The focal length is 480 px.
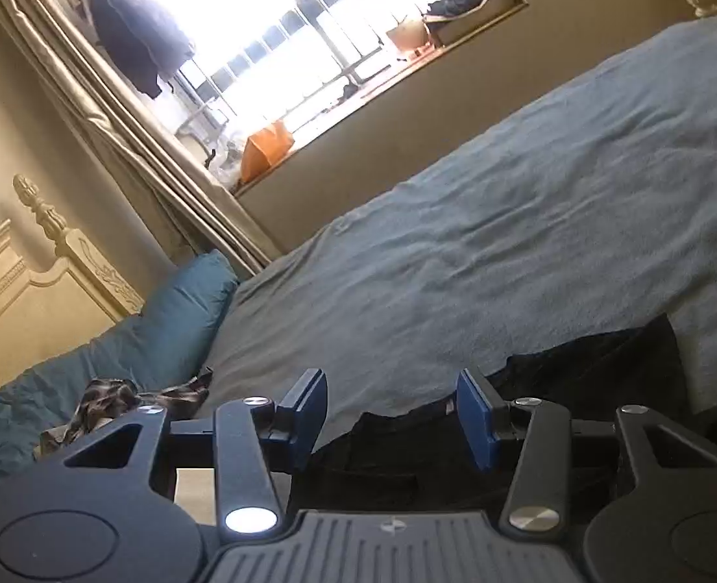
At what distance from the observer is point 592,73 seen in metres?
0.90

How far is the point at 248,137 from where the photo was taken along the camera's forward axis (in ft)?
6.26

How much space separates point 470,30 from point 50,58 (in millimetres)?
1618

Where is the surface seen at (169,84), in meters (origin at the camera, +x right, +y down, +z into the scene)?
(-0.906, -0.956, 2.020)

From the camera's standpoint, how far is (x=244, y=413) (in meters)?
0.09

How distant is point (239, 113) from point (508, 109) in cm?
129.5

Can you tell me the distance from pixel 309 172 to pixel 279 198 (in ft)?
0.58

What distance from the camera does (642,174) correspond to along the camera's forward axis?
54.0cm

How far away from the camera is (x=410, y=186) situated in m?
1.08

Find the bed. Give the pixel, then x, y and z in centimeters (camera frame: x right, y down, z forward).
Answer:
(528, 223), at (23.5, -9.4, 64.2)

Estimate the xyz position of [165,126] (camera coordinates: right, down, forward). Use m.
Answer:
(-0.784, -0.648, 1.766)

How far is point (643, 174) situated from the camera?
53.7 centimetres

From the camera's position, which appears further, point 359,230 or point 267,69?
point 267,69

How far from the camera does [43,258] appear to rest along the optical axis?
4.656 feet

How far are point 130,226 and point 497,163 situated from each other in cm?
154.3

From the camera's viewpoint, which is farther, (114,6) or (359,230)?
(114,6)

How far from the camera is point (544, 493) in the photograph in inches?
2.52

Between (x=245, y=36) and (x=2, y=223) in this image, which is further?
(x=245, y=36)
